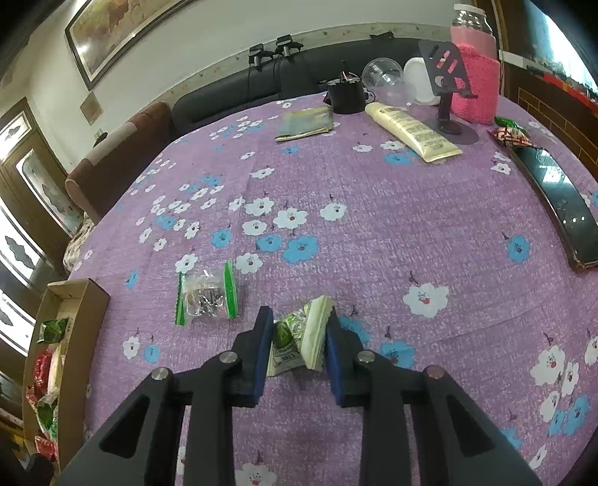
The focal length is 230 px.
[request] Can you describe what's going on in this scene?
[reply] A black two-jaw gripper reaches over a table with a purple cloth printed with white and blue flowers, with a small packet between its jaws. A clear packet with green edges lies nearby, an open cardboard box of colourful packets sits at the left, and a phone lies at the right. Toward the back are a cream tube, a dark mug, a black stand and a pink-covered bottle, with a dark sofa behind the table.
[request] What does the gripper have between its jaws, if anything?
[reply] The gripper has a small green and cream packet between its jaws.
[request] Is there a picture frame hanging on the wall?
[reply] Yes, at the upper left.
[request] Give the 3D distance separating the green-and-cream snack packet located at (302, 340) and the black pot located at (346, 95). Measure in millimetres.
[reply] Roughly 339 millimeters
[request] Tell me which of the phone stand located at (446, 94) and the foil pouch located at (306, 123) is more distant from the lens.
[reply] The foil pouch
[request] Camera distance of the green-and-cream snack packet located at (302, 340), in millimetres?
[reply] Roughly 98 millimeters
